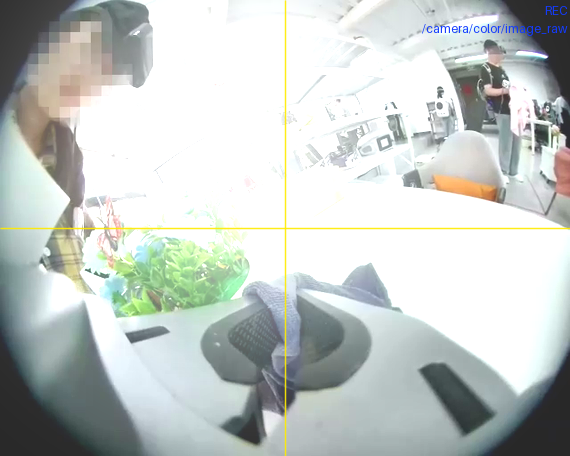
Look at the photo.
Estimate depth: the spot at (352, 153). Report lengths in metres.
1.029
